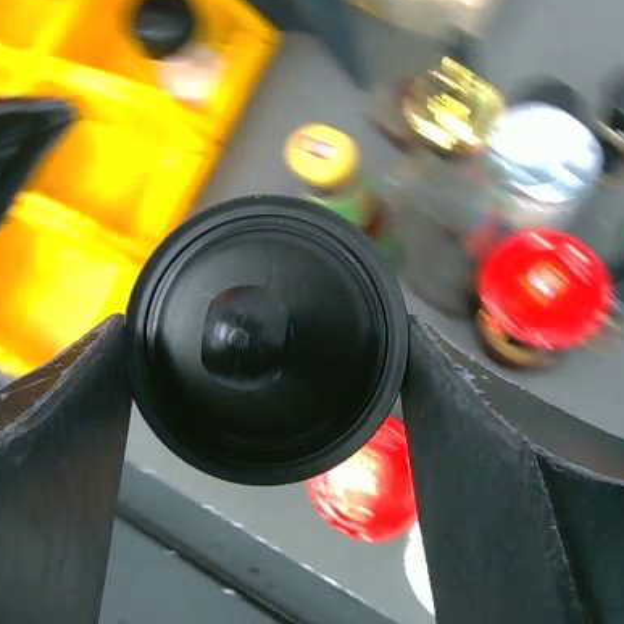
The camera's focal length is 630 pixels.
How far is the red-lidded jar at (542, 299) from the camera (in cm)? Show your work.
True size ≈ 6.9 cm
Edge pixels: (479, 299), (611, 299)
Apparent size = 611 - 479 = 132 px
Depth = focal length × true size / apparent size = 630 × 6.9 / 132 = 32.9 cm
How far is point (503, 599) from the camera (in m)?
0.075
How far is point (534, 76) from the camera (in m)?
0.537
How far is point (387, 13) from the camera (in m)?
0.574
